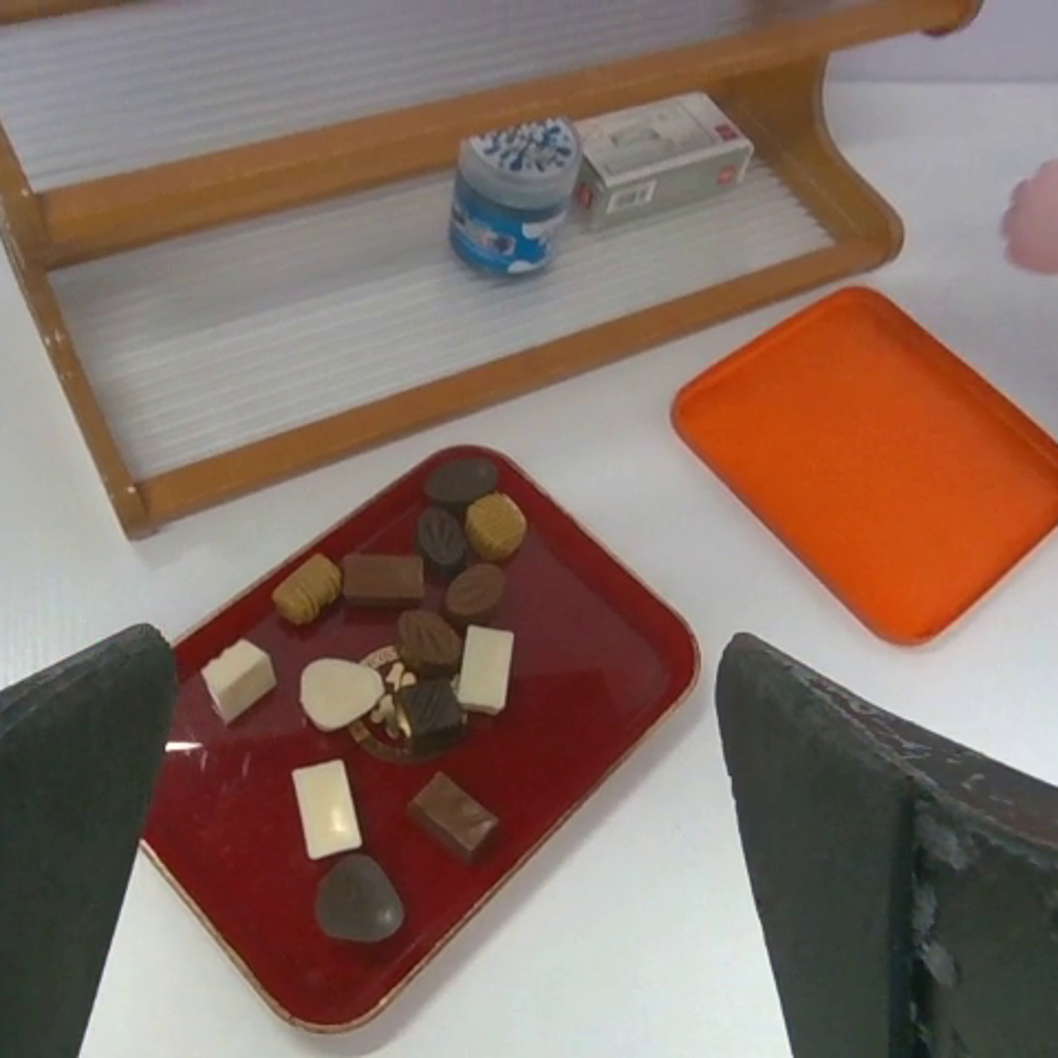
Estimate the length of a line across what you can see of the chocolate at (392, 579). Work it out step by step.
Actual size ≈ 3.6 cm
Edges: (344, 579), (424, 579)
Size in the image = 424 − 344 = 80 px
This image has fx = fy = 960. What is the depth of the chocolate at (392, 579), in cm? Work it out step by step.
Distance = focal length × actual size ÷ size in the image = 960 × 3.6 ÷ 80 = 43.2 cm
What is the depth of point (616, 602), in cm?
46.0
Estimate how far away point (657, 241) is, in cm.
58.9
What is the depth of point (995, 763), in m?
0.094
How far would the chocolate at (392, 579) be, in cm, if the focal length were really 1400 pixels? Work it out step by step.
Distance = focal length × actual size ÷ size in the image = 1400 × 3.6 ÷ 80 = 63.0 cm
